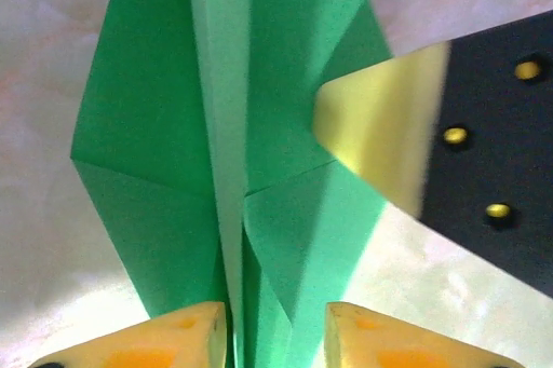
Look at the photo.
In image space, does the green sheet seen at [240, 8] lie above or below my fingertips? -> above
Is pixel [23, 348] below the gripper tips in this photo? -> yes
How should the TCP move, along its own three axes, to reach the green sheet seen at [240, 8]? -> 1.0 cm left, then 5.4 cm up, then 5.0 cm forward
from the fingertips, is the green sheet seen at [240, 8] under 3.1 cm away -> no
